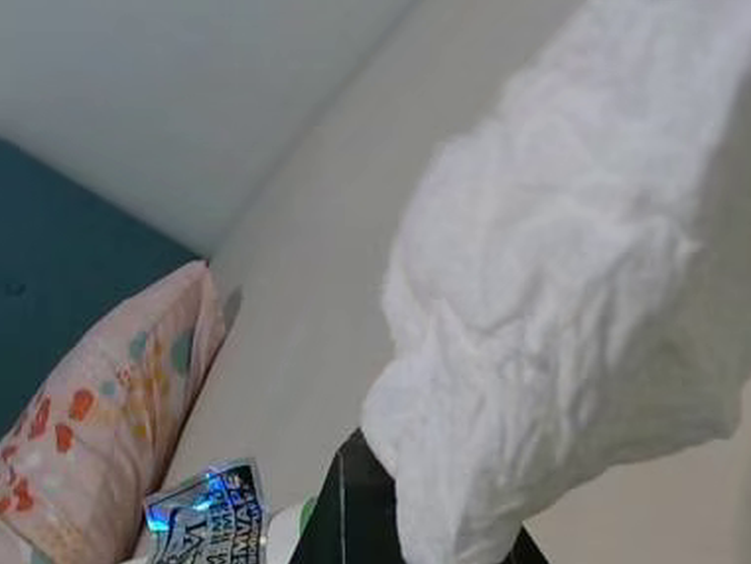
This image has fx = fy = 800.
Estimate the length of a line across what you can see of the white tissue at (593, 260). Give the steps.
Actual span ≈ 3.8 cm
Edge pixels: (466, 135), (739, 404)
Span in the image = √((739 - 466)² + (404 - 135)²) = 383 px
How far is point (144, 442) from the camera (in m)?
0.83
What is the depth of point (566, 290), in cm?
6.7
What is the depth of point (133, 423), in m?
0.83
